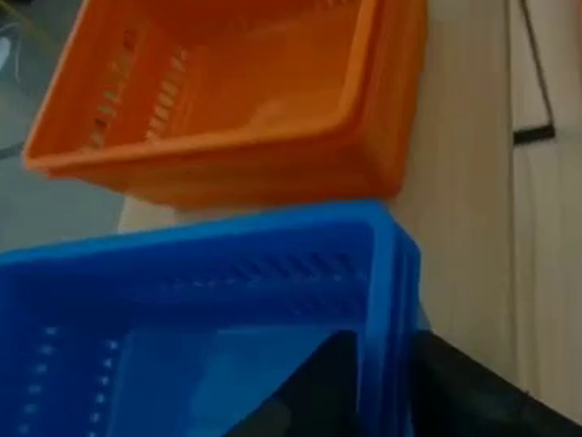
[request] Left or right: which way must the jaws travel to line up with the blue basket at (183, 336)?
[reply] left
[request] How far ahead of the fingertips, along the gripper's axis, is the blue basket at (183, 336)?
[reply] 72 millimeters
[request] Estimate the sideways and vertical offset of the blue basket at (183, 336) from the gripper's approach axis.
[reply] left 67 millimeters and down 31 millimeters
